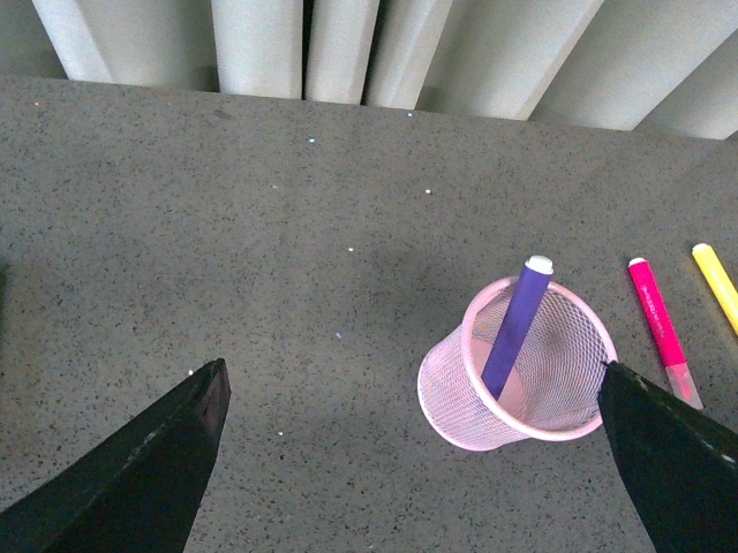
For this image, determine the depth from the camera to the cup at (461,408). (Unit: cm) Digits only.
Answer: 25.0
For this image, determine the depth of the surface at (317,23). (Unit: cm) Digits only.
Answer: 36.7
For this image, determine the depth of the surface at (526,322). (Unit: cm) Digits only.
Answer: 24.3
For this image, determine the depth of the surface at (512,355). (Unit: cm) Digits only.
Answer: 25.6
